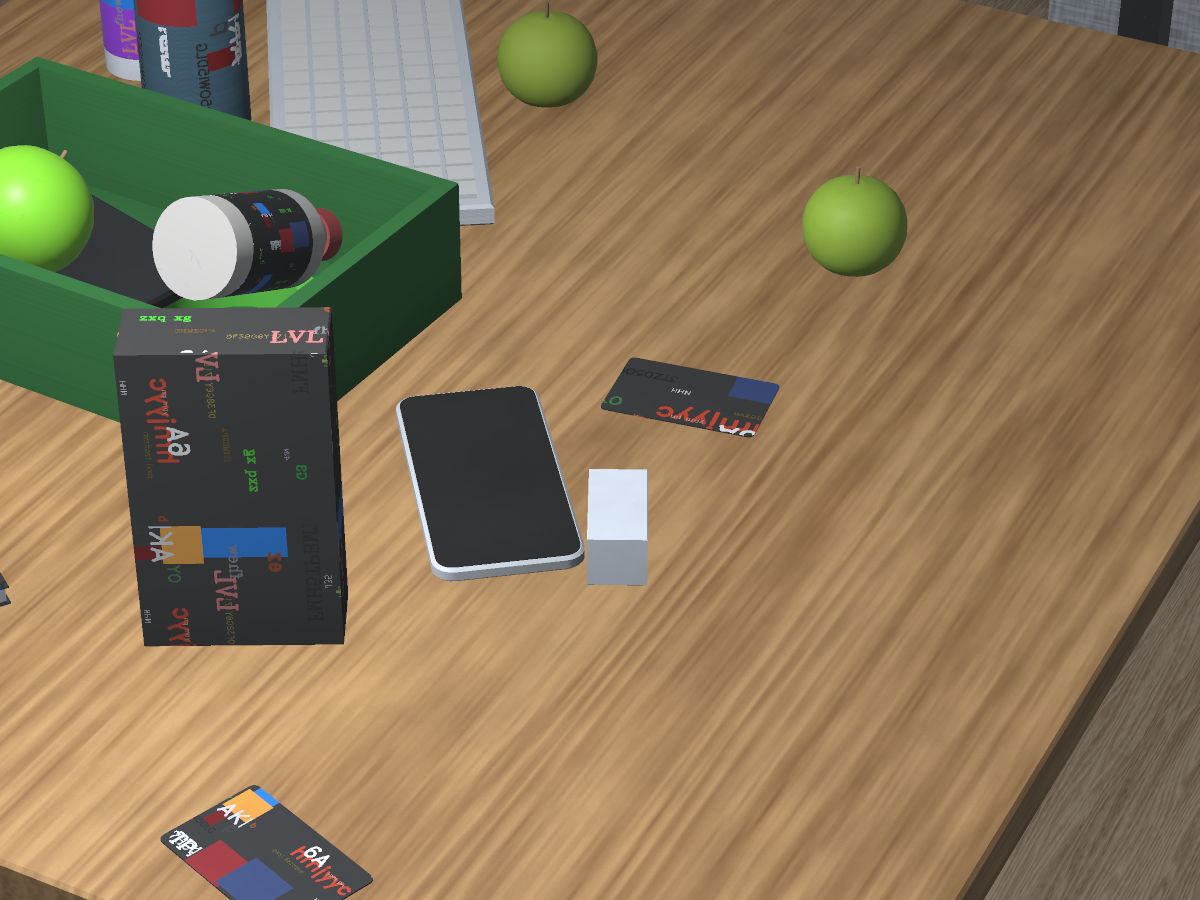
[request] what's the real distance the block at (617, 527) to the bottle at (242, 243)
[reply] 0.27 m
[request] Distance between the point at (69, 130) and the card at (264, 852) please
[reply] 0.62 m
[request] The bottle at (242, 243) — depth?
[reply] 1.55 m
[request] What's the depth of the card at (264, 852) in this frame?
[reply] 1.30 m
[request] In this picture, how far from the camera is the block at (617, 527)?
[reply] 1.45 m
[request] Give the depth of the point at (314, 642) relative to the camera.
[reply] 1.42 m
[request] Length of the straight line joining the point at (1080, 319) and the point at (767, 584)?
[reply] 0.31 m
